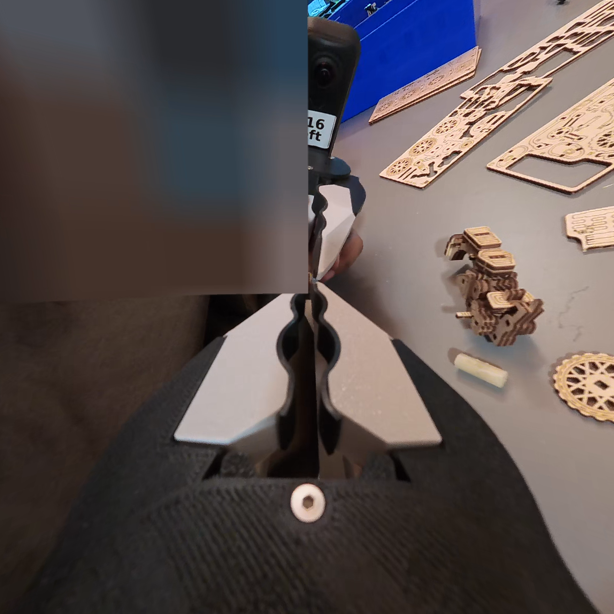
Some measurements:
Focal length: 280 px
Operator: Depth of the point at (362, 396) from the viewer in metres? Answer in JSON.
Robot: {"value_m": 0.074}
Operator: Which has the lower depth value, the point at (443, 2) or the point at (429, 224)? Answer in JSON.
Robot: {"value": "point at (429, 224)"}
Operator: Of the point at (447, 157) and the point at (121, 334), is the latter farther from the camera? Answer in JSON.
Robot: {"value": false}
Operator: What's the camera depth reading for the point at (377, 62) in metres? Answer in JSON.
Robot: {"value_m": 0.495}
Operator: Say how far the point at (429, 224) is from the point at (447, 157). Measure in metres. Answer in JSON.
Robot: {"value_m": 0.108}
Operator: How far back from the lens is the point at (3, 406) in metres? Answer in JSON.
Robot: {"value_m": 0.148}
